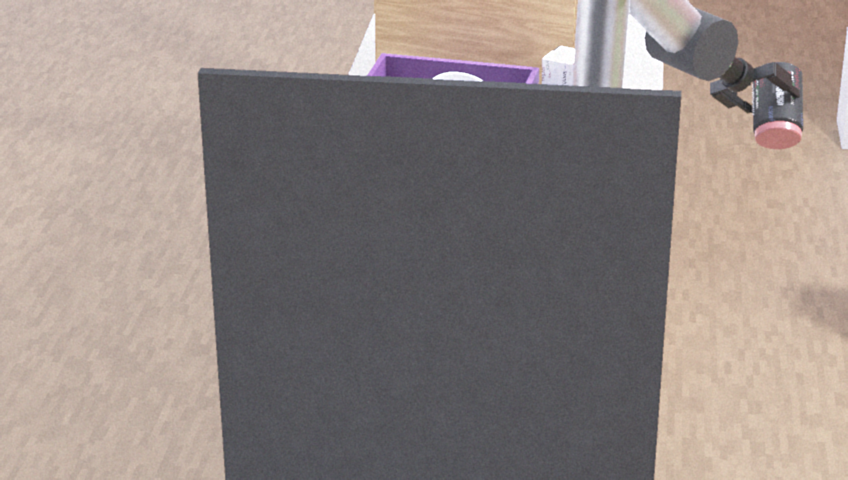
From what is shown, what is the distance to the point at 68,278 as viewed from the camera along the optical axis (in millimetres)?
4677

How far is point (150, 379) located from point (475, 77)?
140.9cm

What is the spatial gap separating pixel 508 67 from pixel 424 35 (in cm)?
23.0

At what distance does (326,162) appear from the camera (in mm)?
2520

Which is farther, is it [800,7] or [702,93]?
[800,7]

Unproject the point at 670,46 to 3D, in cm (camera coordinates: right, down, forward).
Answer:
(39.9, -31.3, 290.1)

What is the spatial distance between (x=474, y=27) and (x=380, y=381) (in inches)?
37.93

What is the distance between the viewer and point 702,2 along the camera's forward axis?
6.43 m

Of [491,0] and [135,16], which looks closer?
[491,0]

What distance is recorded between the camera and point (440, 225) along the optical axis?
100.16 inches

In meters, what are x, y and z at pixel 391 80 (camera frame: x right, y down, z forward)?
(-0.045, -0.219, 2.455)

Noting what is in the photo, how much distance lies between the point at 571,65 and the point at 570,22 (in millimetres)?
143

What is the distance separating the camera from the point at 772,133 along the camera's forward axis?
3088mm

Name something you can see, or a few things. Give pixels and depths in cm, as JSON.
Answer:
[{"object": "jar", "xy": [778, 112], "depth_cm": 307.9}]

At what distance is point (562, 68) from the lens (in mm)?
3230

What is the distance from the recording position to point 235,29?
6.21 metres

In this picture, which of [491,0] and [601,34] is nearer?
[601,34]

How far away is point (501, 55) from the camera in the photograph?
11.193 ft
